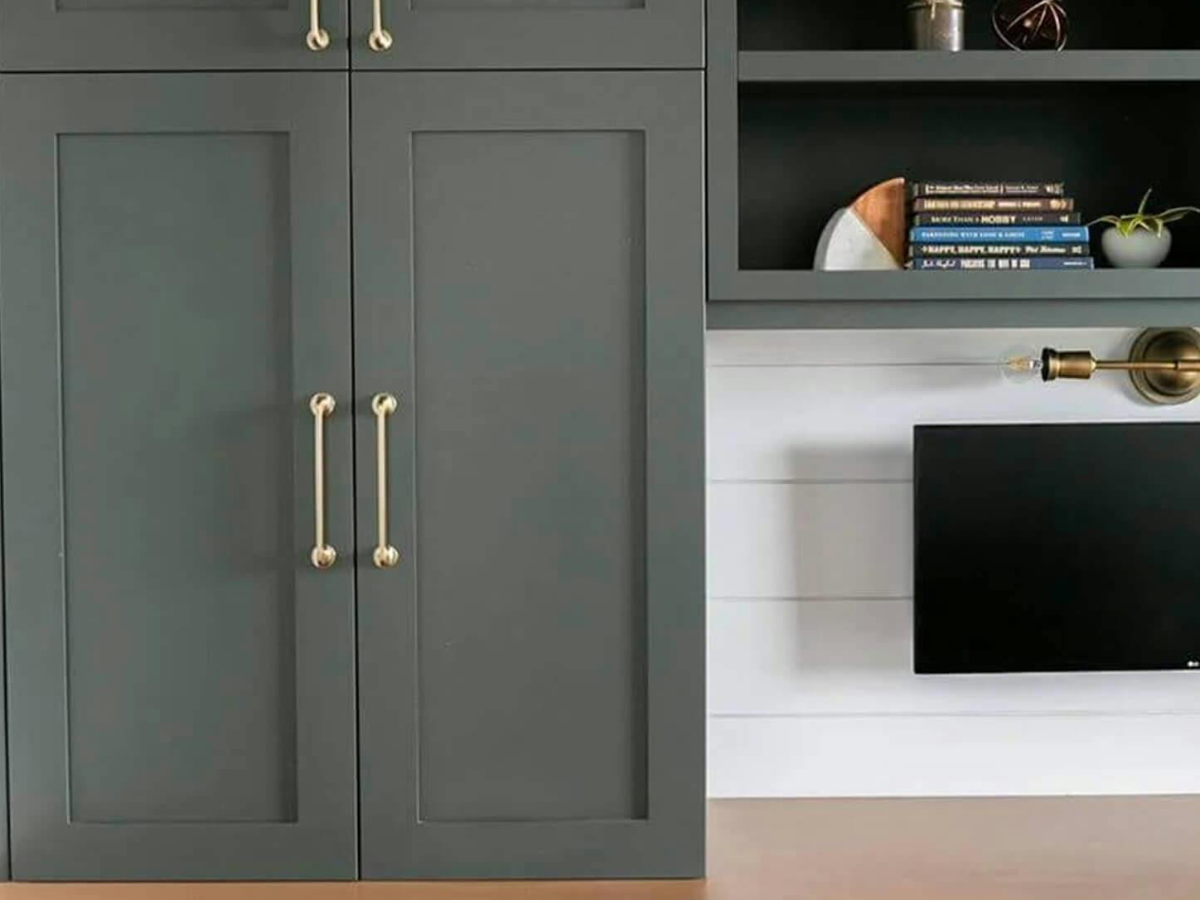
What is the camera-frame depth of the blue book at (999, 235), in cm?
202.9
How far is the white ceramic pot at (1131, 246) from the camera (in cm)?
207.2
